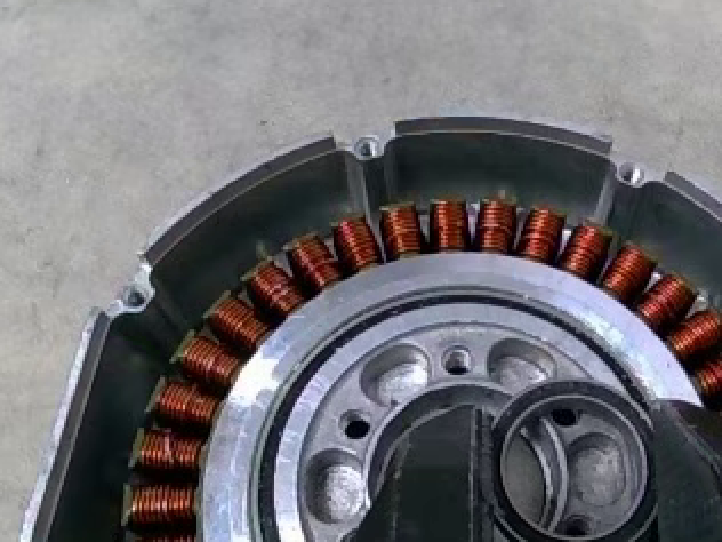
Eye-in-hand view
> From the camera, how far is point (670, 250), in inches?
4.7 in
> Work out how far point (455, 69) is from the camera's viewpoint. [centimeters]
15.6 cm
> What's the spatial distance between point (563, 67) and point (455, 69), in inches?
0.7 in
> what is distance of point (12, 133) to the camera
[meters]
0.153 m
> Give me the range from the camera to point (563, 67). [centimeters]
15.5 cm
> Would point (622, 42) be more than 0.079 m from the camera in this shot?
yes
